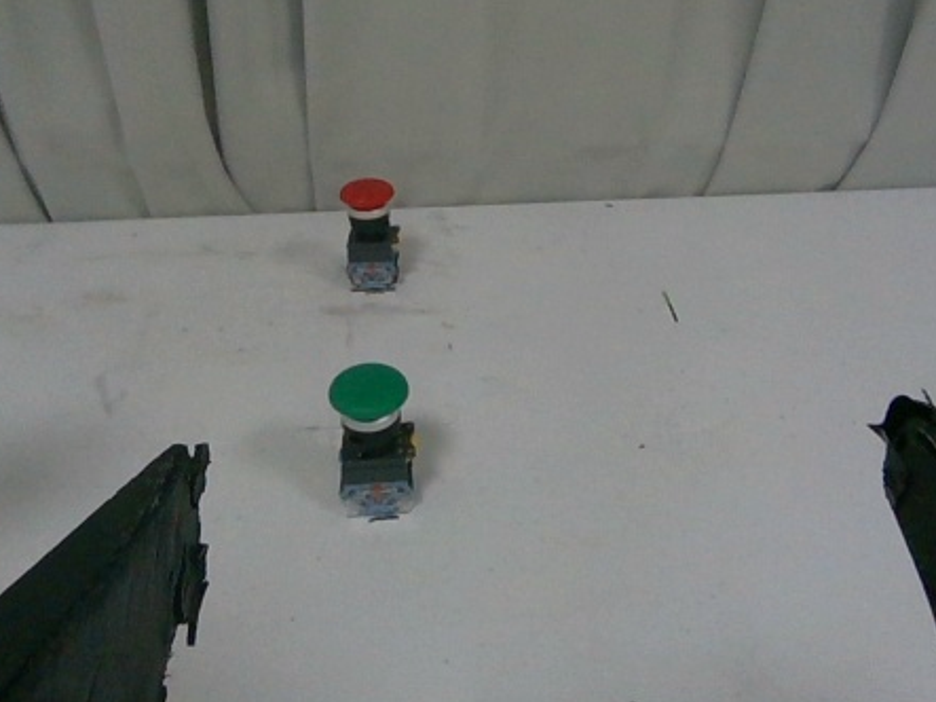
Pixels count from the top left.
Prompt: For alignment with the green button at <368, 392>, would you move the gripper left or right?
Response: Left

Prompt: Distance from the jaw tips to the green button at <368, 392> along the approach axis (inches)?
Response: ~9.4 in

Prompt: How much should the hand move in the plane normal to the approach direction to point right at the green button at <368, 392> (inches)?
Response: 1.8 in to the left / 7.3 in down

